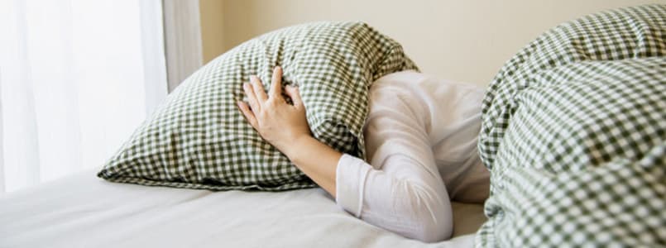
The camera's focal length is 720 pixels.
Ranking the spot at pixel (275, 96) and the spot at pixel (659, 91) by distance from the camera, which comes out farther?
the spot at pixel (275, 96)
Distance of the green checkered pillow at (224, 131) from the lens? Give it in feet.
4.1 feet
Range to the spot at pixel (410, 150)? Give it in feet.
3.9 feet
Give me the range from the camera to the spot at pixel (284, 158). Give it in feet.
4.1 feet
Please compute the straight-line distance between the green checkered pillow at (224, 131) and the spot at pixel (410, 150). Give it in feet.
1.1 feet
